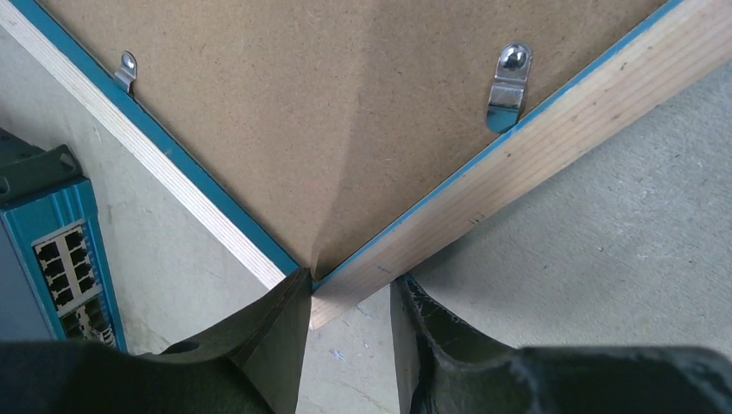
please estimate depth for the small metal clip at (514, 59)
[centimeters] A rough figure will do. About 9 cm.
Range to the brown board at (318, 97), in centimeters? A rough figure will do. About 12 cm.
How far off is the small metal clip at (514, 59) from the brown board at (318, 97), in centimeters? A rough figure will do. About 6 cm.
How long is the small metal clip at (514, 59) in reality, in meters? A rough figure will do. About 0.02 m.
